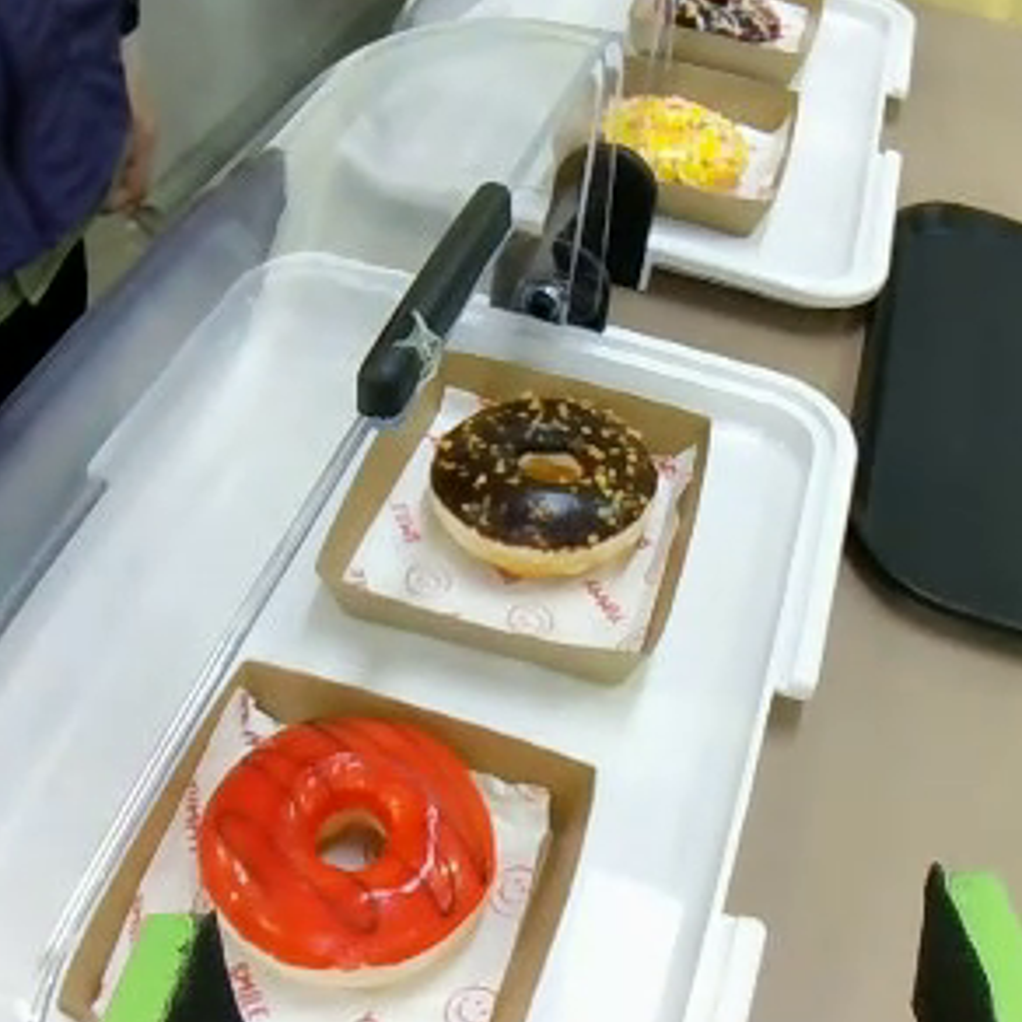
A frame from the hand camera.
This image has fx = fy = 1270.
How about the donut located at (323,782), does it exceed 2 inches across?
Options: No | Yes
Yes

